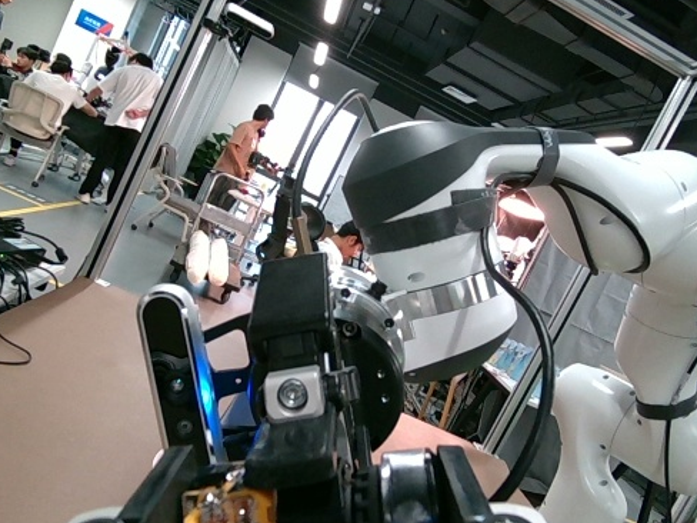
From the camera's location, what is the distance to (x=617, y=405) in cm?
80.2

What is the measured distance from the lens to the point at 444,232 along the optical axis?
419mm

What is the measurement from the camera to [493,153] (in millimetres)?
448

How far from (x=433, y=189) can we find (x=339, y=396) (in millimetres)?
280

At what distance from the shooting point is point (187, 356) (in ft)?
0.666

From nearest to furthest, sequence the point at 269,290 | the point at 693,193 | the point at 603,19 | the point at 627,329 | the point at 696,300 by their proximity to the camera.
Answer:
the point at 269,290 < the point at 693,193 < the point at 696,300 < the point at 627,329 < the point at 603,19

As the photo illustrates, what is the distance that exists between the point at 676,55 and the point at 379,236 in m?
1.334

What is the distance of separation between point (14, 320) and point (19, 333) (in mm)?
53

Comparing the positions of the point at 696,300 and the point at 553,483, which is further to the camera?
the point at 553,483

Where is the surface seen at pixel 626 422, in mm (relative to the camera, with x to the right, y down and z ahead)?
(397, 230, 785)

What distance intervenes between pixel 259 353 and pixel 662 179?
1.661ft

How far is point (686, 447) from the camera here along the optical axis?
733 millimetres

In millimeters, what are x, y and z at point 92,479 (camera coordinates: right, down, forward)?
(-336, 286, 723)

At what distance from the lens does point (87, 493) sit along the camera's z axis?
694mm

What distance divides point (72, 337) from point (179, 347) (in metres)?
1.002

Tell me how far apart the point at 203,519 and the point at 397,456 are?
0.050 metres

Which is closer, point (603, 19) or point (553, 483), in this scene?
point (553, 483)

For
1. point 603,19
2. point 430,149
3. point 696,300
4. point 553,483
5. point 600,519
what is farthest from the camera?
point 603,19

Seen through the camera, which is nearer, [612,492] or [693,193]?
[693,193]

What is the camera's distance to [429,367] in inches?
16.78

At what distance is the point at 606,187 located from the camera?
1.691ft

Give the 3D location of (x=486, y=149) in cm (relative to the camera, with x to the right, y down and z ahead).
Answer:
(11.1, -9.0, 44.4)

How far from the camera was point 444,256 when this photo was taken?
423 millimetres
